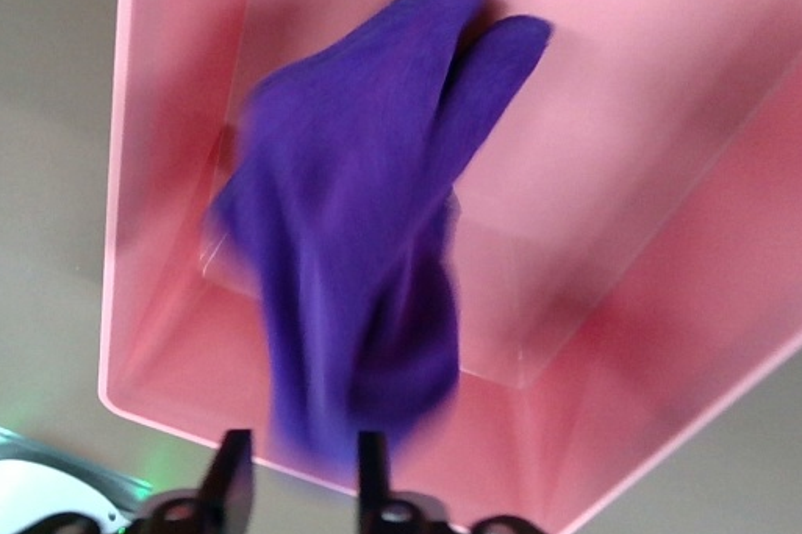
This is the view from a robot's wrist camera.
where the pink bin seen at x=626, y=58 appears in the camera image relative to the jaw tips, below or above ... above
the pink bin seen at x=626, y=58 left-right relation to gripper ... right
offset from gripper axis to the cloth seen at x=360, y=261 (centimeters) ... 1.5 to the right and 5.0 up
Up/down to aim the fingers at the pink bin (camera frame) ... up
